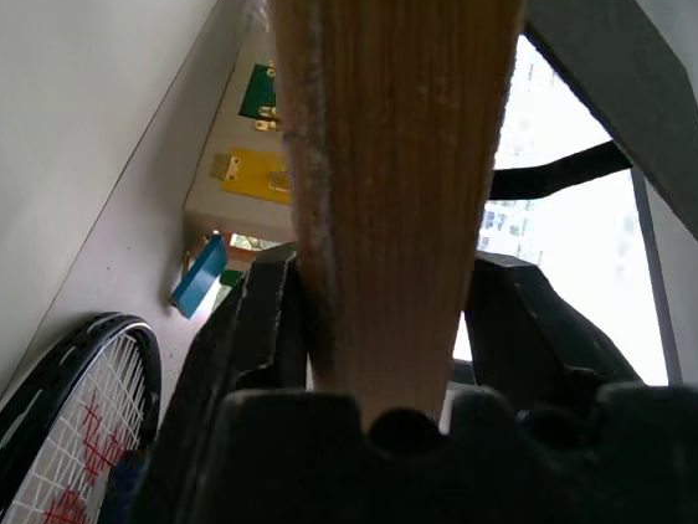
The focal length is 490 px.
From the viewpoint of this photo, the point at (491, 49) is 2.5 inches away.
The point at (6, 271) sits 7.6 inches from the camera.
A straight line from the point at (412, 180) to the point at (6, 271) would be 7.6 inches long.
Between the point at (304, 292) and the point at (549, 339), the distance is 1.5 inches.
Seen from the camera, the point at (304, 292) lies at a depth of 3.3 inches.
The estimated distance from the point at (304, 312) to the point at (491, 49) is 2.0 inches.
